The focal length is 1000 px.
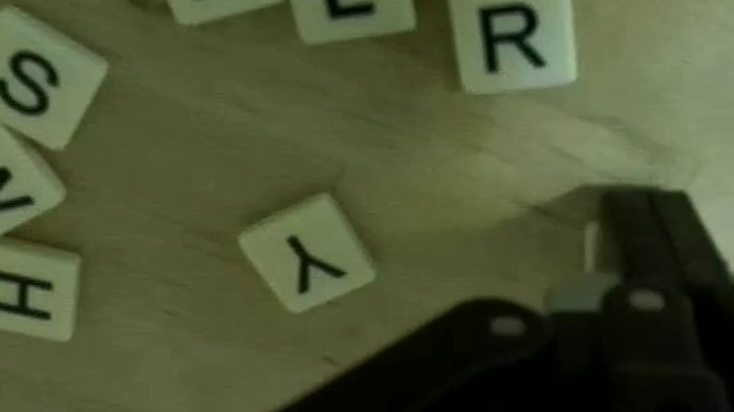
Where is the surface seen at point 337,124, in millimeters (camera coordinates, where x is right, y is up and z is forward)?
(-5, 14, 170)

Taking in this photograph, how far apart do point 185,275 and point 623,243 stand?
0.08 meters

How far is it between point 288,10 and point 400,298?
0.06m

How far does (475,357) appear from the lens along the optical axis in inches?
4.45

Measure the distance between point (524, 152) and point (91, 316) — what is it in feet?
0.29

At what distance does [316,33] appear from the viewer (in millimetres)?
157

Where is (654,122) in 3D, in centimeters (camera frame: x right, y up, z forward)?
(4.8, 1.4, 16.2)

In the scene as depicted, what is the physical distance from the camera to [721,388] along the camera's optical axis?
0.323ft

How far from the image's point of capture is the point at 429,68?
0.16 m

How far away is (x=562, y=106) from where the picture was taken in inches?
6.41

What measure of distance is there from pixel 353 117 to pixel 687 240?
0.06 metres

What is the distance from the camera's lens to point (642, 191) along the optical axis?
0.540ft

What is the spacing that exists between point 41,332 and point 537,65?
0.11m

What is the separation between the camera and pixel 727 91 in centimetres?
15.8

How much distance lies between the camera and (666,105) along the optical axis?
0.16m

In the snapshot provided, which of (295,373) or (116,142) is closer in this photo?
(116,142)

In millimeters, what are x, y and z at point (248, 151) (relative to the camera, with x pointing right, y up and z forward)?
(-20, 10, 174)

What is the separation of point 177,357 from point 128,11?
7.0cm

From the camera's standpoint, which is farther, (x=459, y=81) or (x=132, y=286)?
(x=132, y=286)

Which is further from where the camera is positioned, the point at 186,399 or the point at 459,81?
the point at 186,399

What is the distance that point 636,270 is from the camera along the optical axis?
13.6cm
